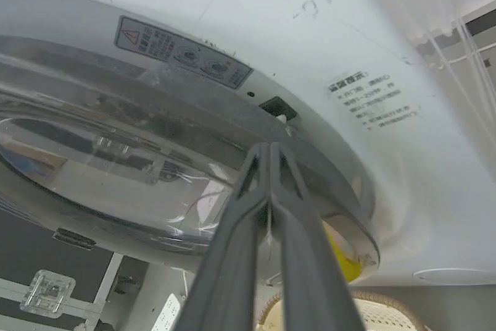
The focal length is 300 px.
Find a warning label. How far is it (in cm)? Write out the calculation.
Position in the image: (366, 92)
Opposite edges: (353, 114), (394, 83)
Size in pixels = sqrt((394 - 353)**2 + (114 - 83)**2) = 51 px
True size ~ 2.7 cm
Distance = focal length * true size / size in pixels = 300 * 2.7 / 51 = 15.9 cm
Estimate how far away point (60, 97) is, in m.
0.134
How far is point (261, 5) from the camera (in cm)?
12.7
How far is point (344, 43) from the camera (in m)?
0.134
